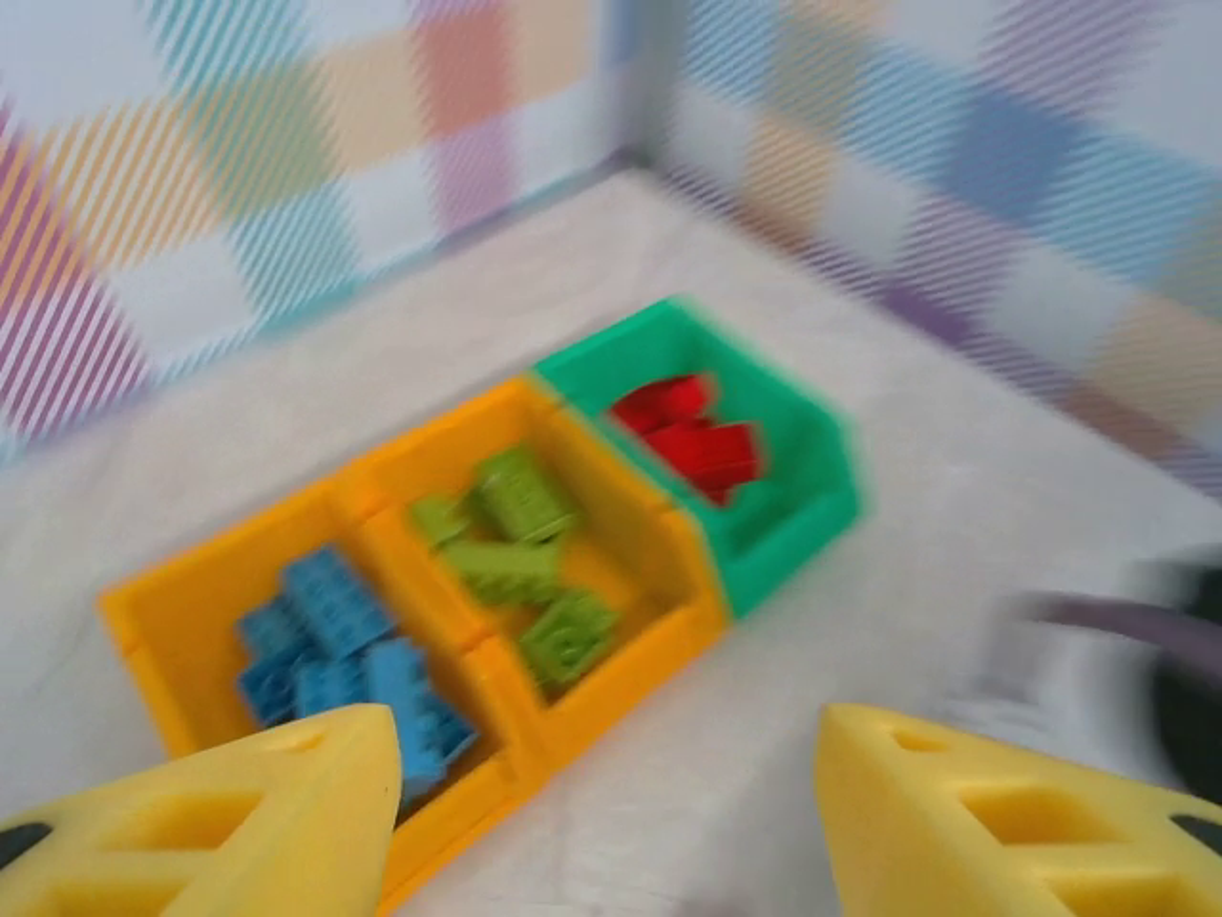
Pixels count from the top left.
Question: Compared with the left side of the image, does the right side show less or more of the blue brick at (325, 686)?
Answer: Less

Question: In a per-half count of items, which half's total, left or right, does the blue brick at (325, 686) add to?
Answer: Left

